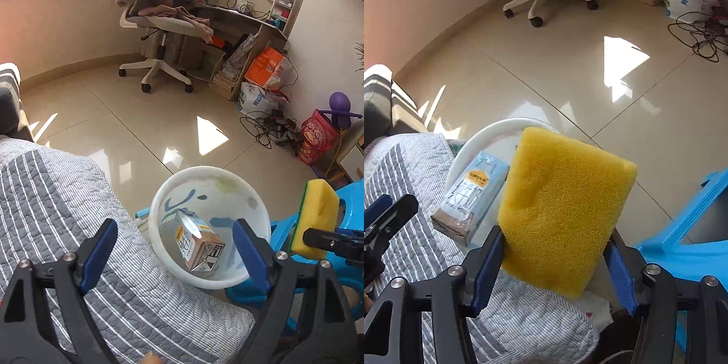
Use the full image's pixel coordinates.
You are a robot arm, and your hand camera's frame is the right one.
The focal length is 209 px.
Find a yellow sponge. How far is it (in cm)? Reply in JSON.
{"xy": [566, 205], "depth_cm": 9.7}
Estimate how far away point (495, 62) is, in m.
0.841
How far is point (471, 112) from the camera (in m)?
0.756
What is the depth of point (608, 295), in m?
0.431
